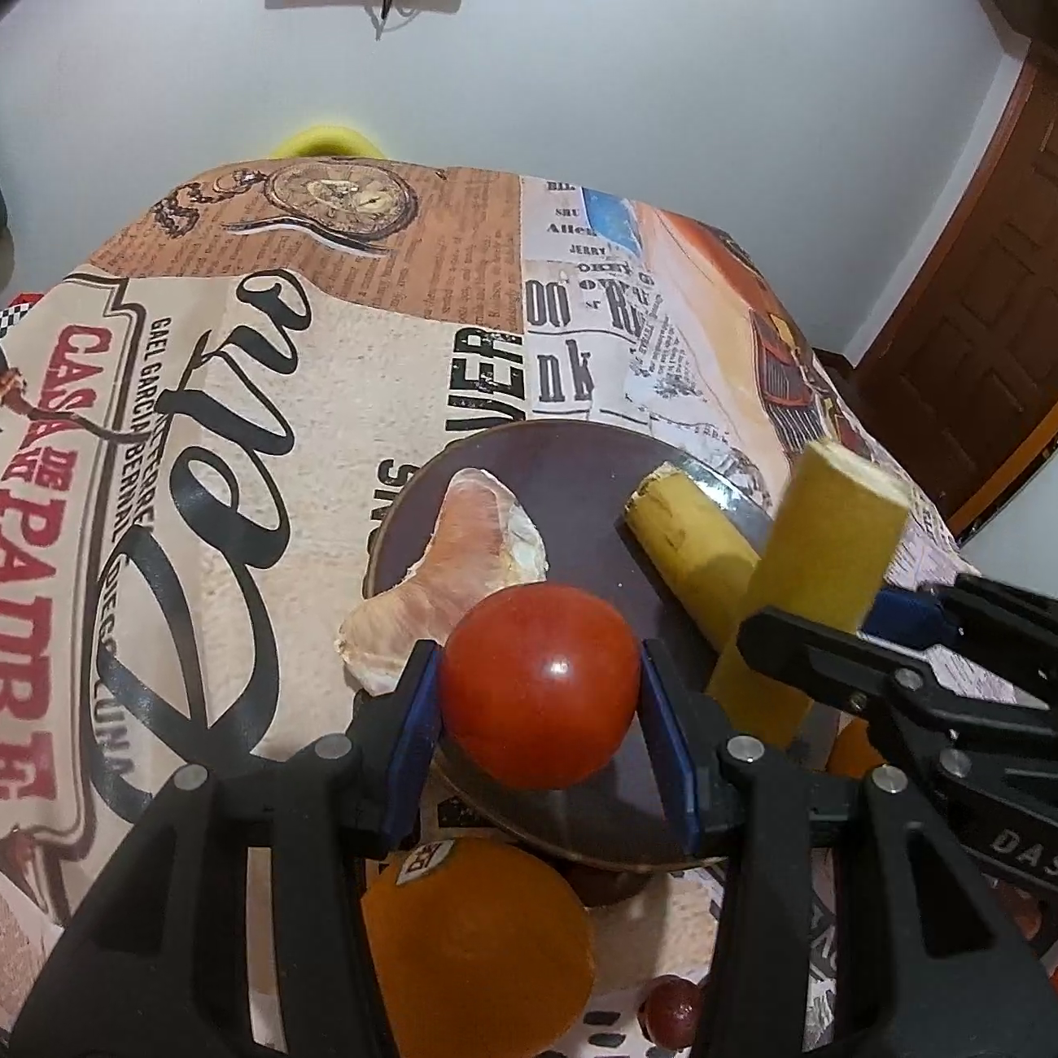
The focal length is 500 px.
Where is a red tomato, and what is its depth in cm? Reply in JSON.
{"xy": [541, 662], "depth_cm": 9.4}
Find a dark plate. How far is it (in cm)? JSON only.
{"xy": [573, 475], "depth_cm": 22.2}
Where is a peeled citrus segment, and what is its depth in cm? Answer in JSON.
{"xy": [487, 545], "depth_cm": 16.9}
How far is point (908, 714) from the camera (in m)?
0.079
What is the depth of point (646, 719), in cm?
9.8
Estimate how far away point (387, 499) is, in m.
0.195
